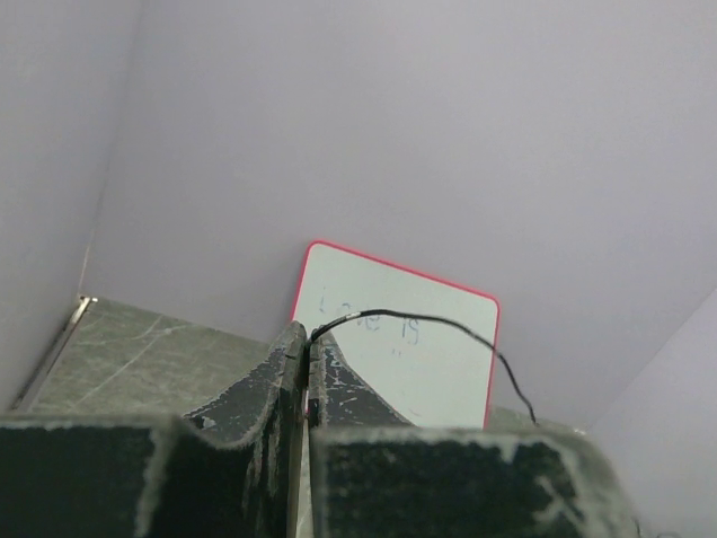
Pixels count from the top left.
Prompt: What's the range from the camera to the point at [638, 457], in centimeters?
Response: 109.4 centimetres

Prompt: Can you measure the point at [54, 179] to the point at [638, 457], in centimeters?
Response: 122.5 centimetres

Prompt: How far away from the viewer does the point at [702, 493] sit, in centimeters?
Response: 95.7 centimetres

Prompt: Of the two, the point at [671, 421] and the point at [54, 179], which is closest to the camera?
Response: the point at [54, 179]

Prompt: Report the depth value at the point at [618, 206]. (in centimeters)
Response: 93.8 centimetres

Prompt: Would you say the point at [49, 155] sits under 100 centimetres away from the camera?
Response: yes

